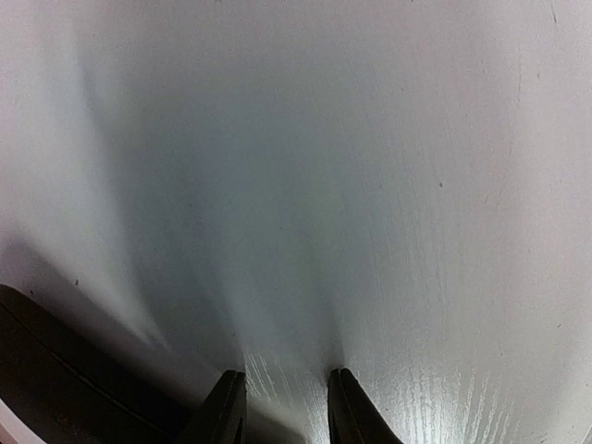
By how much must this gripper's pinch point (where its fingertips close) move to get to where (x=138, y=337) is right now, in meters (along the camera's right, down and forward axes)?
(-0.052, -0.012, 0.004)

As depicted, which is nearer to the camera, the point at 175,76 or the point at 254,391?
the point at 175,76

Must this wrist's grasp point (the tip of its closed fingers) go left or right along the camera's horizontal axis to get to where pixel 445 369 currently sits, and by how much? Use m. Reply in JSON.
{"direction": "right", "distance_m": 0.053}

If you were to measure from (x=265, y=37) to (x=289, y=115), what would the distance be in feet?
0.07

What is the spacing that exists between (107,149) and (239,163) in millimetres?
39

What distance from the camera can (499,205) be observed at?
2.89 inches

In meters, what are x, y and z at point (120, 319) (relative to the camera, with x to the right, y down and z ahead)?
(-0.058, 0.033, 0.096)

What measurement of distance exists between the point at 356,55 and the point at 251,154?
35 millimetres

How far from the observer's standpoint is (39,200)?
0.09 metres

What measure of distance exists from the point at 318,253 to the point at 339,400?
0.138ft

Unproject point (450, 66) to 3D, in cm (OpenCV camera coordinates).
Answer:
(3.9, -3.8, 6.4)

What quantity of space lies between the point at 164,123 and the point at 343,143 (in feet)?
0.15

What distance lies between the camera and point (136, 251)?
3.41 inches

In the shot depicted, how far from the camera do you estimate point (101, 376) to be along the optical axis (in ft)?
0.32

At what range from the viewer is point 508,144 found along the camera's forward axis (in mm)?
68

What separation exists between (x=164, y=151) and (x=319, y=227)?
45mm

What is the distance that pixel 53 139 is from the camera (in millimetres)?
78

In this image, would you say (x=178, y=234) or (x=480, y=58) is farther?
(x=178, y=234)

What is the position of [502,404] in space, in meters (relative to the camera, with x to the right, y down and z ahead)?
(0.088, 0.075, 0.096)

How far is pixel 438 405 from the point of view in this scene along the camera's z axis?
97 millimetres

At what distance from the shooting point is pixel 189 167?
0.08 m

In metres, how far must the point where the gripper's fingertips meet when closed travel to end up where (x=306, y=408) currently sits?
0.02

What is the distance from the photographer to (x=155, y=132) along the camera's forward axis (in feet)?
0.25

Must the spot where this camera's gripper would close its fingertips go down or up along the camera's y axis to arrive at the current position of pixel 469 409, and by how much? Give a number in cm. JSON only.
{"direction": "down", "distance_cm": 2.2}
